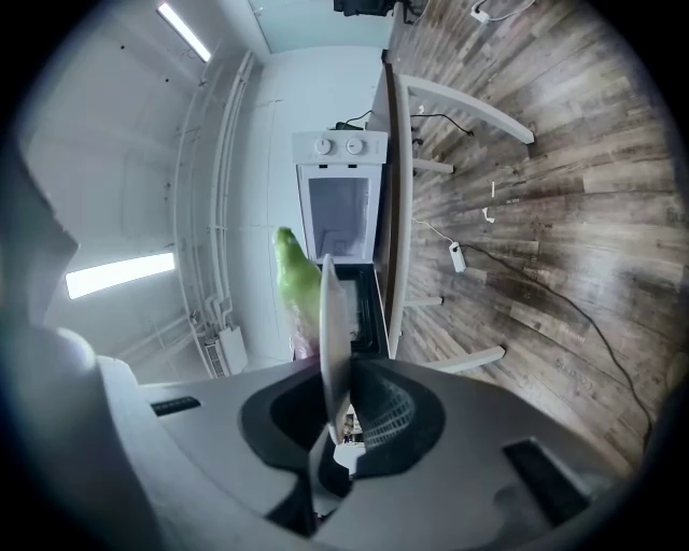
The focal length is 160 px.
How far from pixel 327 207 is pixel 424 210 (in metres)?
1.470

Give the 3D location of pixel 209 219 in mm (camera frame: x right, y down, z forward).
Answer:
(-2153, -828, 2055)

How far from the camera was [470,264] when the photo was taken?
948 mm

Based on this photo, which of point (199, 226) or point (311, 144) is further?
point (199, 226)

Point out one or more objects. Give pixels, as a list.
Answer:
- plate [332, 329]

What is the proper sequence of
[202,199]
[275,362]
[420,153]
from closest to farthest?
[420,153] → [202,199] → [275,362]

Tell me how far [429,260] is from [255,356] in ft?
11.783

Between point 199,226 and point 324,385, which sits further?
point 199,226

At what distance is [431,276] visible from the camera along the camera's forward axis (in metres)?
1.510

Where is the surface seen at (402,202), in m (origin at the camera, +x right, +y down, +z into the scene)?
(0.153, -0.186, 0.409)

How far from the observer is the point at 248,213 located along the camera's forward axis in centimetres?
235.4

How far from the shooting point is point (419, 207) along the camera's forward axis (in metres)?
1.705

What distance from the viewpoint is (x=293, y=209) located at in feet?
7.845

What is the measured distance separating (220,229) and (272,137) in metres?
1.753

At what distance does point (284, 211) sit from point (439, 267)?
2.279 meters

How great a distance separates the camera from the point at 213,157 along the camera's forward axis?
1.865 metres

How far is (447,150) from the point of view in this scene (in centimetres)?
104.5

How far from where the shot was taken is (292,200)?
2361mm
